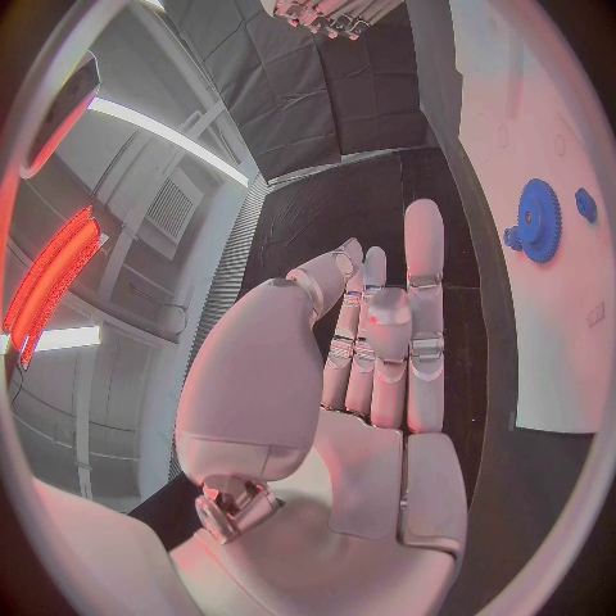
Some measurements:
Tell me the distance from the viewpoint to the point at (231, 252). 4.3ft.
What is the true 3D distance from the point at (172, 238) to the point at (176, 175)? 1.7ft.
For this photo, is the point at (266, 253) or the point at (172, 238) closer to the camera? The point at (266, 253).
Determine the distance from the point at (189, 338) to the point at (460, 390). 6.0ft.
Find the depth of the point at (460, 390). 1.6ft.
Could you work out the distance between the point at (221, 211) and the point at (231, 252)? 2.0ft.
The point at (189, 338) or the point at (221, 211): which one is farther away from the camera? The point at (221, 211).
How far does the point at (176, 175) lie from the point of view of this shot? 4.1ft.
